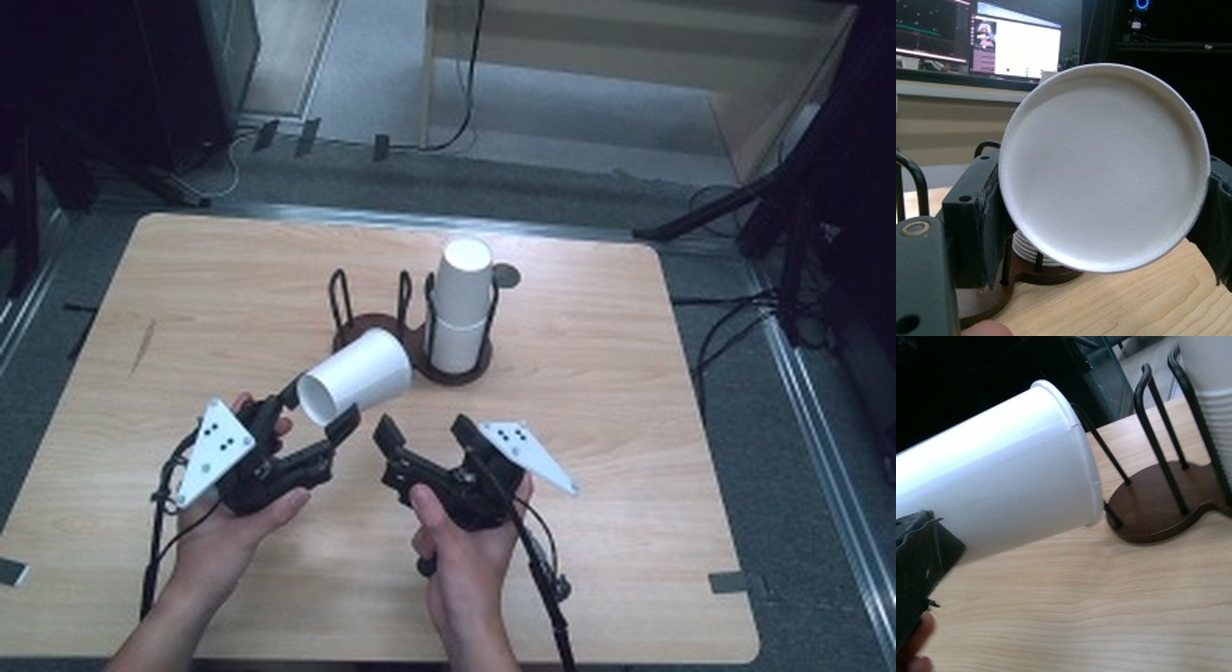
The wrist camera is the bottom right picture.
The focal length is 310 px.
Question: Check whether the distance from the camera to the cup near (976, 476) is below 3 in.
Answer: No

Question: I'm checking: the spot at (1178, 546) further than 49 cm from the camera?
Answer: No

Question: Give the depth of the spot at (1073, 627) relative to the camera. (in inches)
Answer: From where the picture was taken, the spot at (1073, 627) is about 10.3 in away.

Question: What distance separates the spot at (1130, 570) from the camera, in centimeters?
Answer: Looking through the camera, the spot at (1130, 570) is about 27.2 cm away.

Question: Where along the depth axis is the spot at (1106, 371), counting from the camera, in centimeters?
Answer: In camera coordinates, the spot at (1106, 371) has a depth of 182.6 cm.

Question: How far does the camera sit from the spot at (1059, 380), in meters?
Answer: From the viewpoint of this photo, the spot at (1059, 380) is 1.345 m away.

